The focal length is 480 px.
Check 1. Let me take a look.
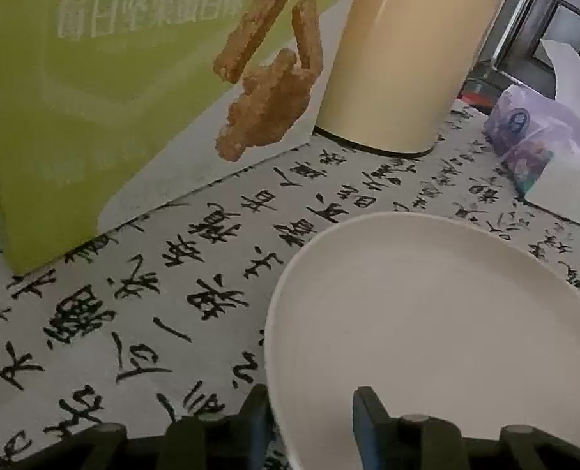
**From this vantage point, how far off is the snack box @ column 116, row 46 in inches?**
6.3

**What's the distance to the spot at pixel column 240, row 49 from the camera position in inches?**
8.5

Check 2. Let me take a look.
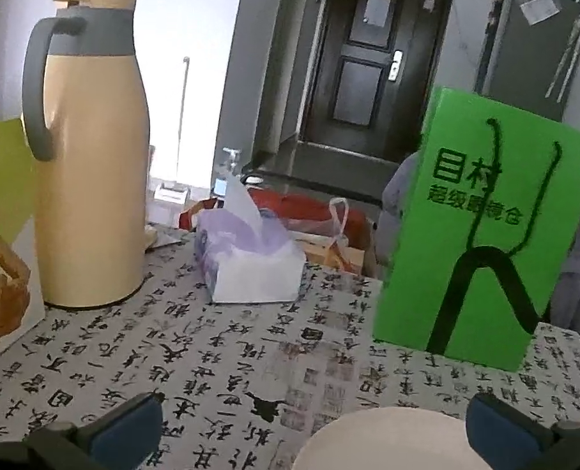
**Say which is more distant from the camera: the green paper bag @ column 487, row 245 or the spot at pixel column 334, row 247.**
spot at pixel column 334, row 247

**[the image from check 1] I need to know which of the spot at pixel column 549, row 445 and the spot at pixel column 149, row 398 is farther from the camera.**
spot at pixel column 149, row 398

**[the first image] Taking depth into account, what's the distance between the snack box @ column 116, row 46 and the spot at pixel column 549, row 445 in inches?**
7.1

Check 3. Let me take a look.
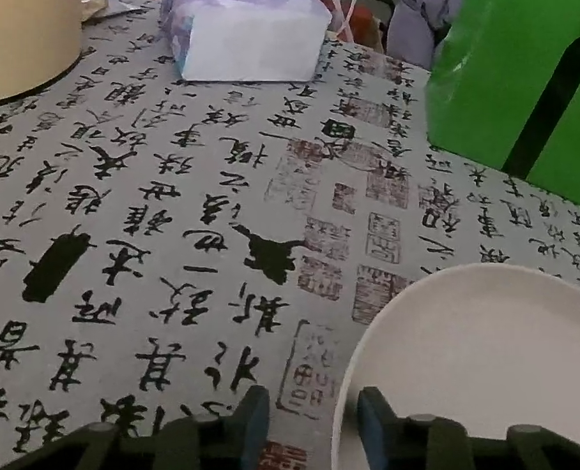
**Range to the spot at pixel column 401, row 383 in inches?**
7.0

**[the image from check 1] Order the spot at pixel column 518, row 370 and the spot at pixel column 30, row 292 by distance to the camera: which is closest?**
spot at pixel column 30, row 292

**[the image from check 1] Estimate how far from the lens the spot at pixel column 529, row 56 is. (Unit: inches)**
158.5

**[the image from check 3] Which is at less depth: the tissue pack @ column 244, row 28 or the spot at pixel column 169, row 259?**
spot at pixel column 169, row 259

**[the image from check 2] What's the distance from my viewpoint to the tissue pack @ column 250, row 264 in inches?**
20.3

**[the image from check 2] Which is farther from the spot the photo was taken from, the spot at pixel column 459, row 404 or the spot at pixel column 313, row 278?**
spot at pixel column 313, row 278

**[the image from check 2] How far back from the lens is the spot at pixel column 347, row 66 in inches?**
184.9

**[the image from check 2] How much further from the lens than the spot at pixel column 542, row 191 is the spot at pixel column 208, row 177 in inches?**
99.2

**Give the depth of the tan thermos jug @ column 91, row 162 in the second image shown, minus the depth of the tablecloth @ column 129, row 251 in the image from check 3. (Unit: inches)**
8.2

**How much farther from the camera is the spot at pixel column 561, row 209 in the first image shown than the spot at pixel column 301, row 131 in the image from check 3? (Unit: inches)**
2.2

